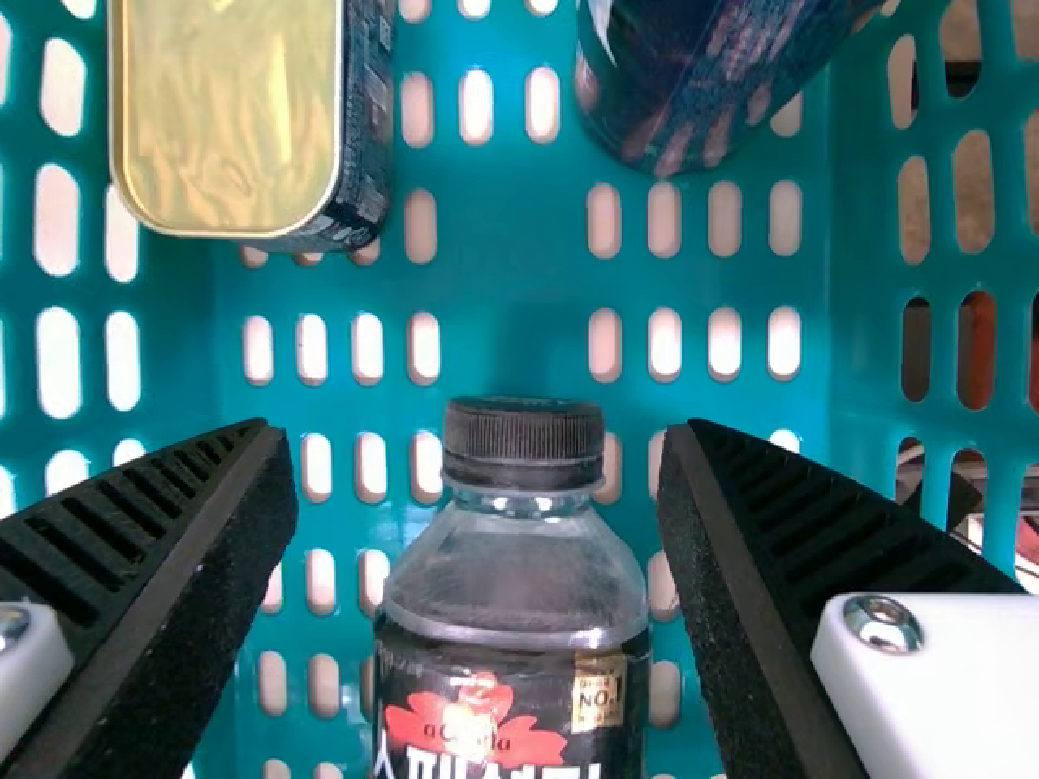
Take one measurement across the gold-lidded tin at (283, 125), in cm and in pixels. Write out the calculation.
Actual size: about 6.9 cm
Opposite edges: (111, 125), (390, 125)
Size in pixels = 390 - 111 = 279 px
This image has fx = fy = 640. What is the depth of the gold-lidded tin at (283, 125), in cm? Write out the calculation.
Distance = focal length * actual size / size in pixels = 640 * 6.9 / 279 = 15.8 cm
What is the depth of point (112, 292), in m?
0.164
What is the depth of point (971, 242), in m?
0.136
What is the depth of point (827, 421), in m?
0.190
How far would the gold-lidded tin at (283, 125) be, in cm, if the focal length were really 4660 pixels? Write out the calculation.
Distance = focal length * actual size / size in pixels = 4660 * 6.9 / 279 = 115.2 cm
